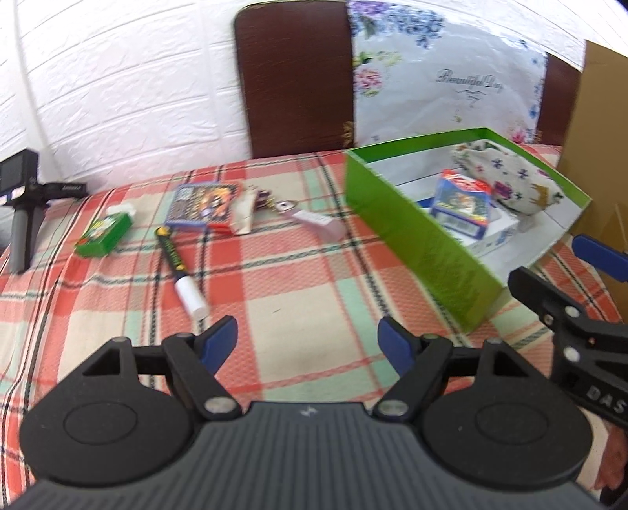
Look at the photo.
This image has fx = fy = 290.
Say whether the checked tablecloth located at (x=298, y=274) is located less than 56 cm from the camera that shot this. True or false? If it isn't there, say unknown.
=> true
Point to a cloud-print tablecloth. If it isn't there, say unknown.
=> unknown
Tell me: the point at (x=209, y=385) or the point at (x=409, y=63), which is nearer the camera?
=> It looks like the point at (x=209, y=385) is nearer.
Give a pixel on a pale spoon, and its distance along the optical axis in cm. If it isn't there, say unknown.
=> unknown
